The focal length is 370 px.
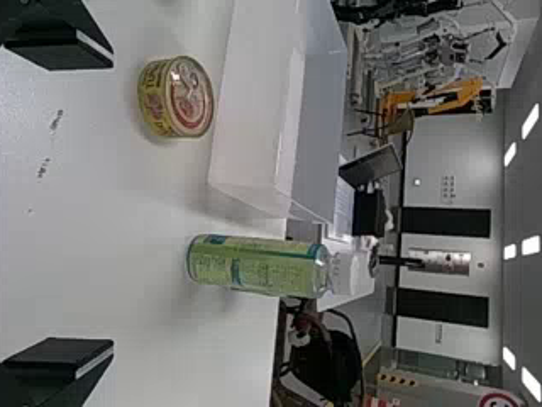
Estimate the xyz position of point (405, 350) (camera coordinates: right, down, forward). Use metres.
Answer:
(2.670, 2.905, 7.123)

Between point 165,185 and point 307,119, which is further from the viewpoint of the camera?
point 307,119

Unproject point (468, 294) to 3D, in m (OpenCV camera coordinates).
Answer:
(3.749, 1.723, 6.752)

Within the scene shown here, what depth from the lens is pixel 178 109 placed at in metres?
0.335

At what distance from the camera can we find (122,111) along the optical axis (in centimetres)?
31.9

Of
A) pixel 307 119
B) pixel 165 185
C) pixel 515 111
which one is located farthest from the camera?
pixel 515 111

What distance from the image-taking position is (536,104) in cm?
586.9

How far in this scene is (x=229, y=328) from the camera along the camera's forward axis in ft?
1.630

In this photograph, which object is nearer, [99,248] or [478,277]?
[99,248]

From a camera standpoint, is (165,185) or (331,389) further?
(331,389)

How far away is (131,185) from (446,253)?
7518mm

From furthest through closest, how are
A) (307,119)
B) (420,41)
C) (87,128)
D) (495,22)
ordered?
(495,22)
(420,41)
(307,119)
(87,128)

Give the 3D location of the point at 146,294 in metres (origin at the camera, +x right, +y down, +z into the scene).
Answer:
(-0.117, 0.085, 0.353)

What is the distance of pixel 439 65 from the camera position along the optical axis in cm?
388.6

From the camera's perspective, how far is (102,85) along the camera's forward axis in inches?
11.81

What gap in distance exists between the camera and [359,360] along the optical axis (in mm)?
1666

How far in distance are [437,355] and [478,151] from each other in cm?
399.3

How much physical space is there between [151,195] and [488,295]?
7736mm

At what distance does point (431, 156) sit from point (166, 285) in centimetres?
755.1

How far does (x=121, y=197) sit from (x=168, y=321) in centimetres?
14.3

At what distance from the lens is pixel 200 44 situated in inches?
16.30

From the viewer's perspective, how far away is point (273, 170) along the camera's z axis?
387mm

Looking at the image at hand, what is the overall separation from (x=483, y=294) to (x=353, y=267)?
760.9 centimetres
